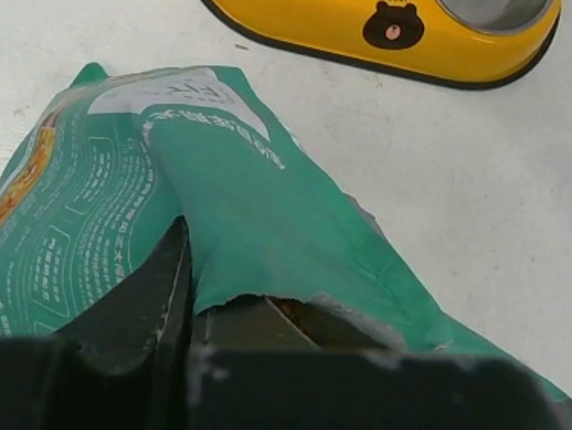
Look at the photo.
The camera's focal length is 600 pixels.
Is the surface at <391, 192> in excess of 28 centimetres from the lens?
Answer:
Yep.
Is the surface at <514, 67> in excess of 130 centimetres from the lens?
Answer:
Nope.
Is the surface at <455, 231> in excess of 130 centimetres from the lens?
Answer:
Nope.
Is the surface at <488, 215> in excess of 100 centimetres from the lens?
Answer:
Nope.
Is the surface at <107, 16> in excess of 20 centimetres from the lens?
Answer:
Yep.
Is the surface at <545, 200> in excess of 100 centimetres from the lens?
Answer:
Nope.
